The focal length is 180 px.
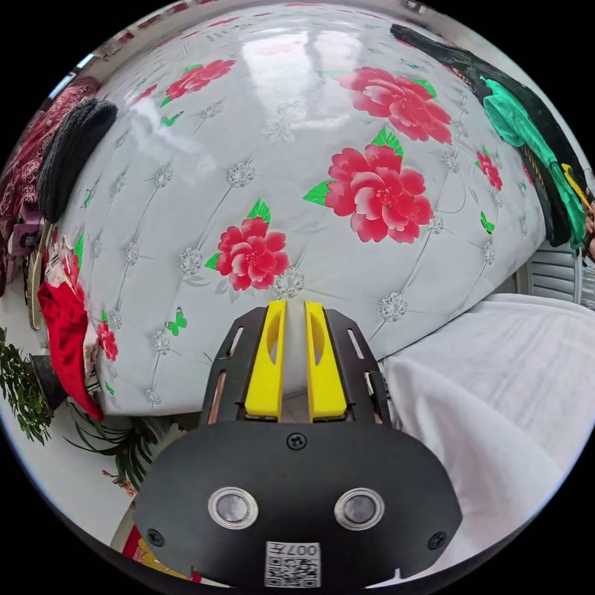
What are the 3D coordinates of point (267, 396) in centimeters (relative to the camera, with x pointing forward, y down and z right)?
(6.4, 3.9, -1.2)

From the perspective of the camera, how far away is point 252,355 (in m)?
0.079

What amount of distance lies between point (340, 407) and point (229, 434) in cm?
4.1

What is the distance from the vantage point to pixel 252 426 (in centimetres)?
4.8

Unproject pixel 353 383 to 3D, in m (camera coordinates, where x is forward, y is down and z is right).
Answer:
(0.067, 0.036, 0.023)

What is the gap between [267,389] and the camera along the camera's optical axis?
66mm

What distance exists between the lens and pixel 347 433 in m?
0.046

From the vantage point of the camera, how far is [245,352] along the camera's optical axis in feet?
0.264

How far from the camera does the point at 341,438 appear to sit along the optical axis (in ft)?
0.145

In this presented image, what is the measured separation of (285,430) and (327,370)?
33mm

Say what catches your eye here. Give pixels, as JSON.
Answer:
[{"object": "red shirt", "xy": [65, 335]}]

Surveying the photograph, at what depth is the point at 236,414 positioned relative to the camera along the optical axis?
0.182ft

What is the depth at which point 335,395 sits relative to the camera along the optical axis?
0.209 ft

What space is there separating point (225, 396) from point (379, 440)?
0.194 ft
